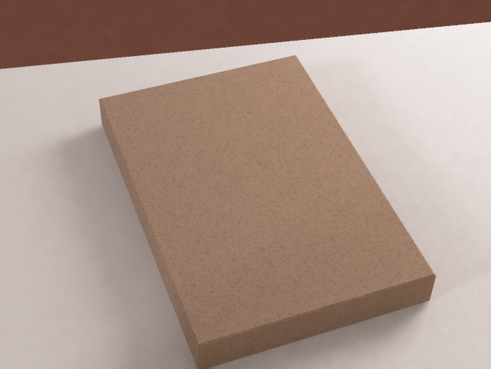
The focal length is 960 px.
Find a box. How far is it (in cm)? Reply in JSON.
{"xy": [259, 211], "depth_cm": 45.7}
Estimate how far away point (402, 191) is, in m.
0.49
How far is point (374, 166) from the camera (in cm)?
50.7
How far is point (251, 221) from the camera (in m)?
0.45
